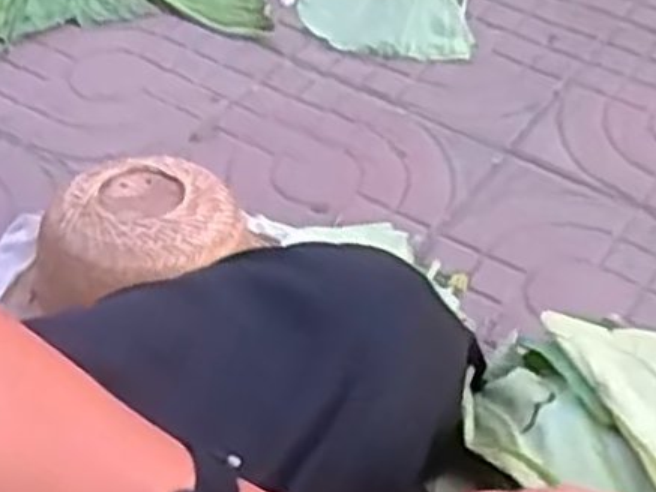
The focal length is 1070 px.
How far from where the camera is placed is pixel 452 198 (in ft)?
3.818

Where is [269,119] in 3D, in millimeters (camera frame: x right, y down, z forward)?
(-67, -145, 1224)

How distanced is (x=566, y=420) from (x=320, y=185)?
0.599 metres

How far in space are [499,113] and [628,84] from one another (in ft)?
0.550

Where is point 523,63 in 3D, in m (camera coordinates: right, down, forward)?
(0.233, -0.219, 1.314)

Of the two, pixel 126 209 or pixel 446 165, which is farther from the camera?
pixel 446 165

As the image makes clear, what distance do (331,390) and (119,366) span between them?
0.336 feet

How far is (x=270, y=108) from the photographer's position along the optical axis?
1234 millimetres

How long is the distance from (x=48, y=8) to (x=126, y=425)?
40.40 inches

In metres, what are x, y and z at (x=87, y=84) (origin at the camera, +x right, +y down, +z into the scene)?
(-0.280, -0.189, 1.233)

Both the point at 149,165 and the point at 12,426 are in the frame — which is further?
the point at 149,165

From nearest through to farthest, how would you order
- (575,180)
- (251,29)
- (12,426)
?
(12,426) → (575,180) → (251,29)

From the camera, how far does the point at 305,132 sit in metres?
1.214

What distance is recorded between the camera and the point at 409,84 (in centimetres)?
124.6

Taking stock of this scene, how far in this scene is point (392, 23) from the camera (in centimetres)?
135.6

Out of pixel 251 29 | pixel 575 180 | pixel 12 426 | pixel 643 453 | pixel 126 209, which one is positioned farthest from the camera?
pixel 251 29

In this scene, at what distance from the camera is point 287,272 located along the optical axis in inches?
20.21

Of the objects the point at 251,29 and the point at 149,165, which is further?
the point at 251,29

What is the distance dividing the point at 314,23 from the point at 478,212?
36.1cm

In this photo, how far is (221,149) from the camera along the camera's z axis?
1.191 m

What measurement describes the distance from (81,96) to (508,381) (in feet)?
2.406

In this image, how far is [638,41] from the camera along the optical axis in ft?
4.378

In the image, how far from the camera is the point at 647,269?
1086mm
